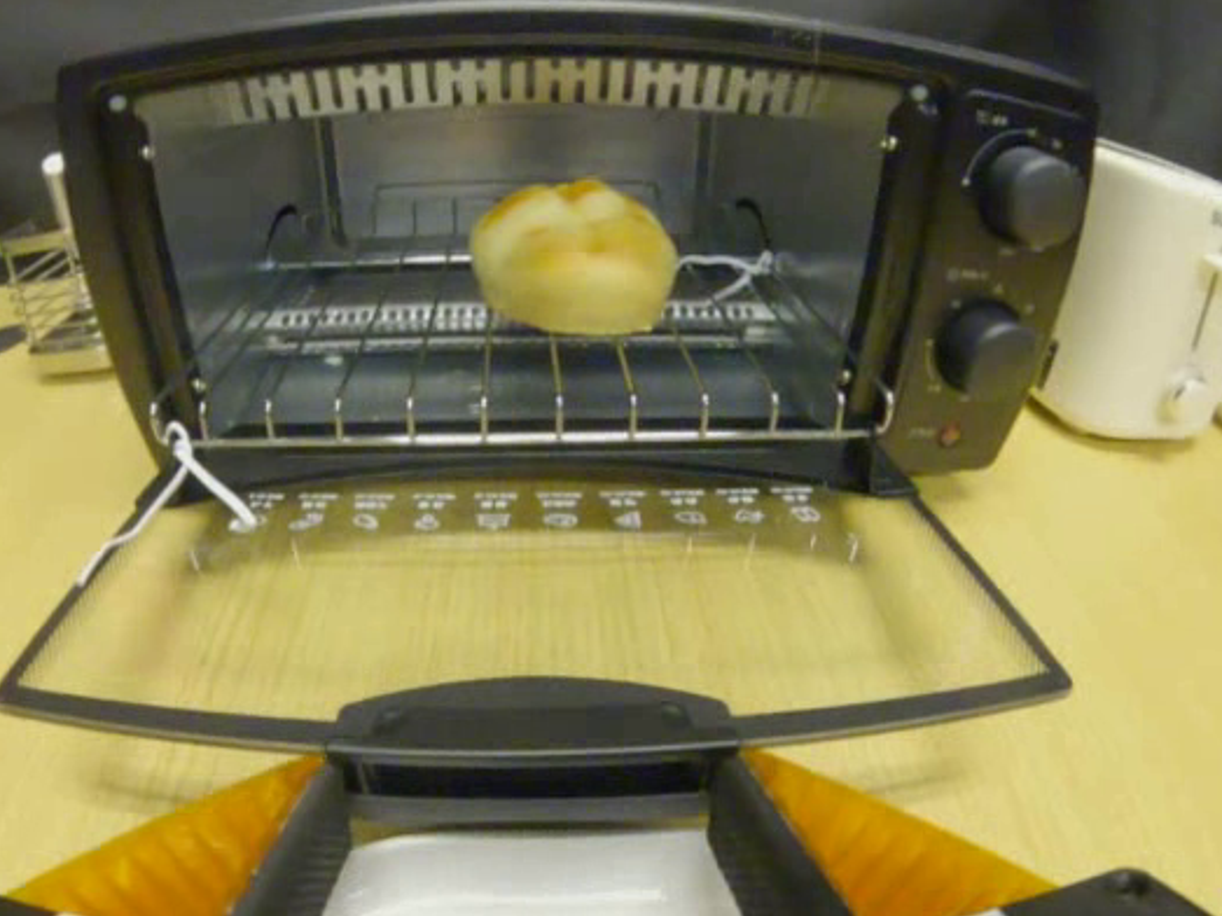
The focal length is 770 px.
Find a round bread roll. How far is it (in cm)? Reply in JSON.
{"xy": [571, 255], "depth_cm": 21.5}
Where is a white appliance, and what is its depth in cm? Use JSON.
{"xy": [1157, 295], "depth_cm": 25.0}
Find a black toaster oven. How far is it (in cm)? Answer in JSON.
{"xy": [991, 272], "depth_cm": 20.4}
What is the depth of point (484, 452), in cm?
26.2
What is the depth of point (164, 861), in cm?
9.7
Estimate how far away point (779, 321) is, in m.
0.301
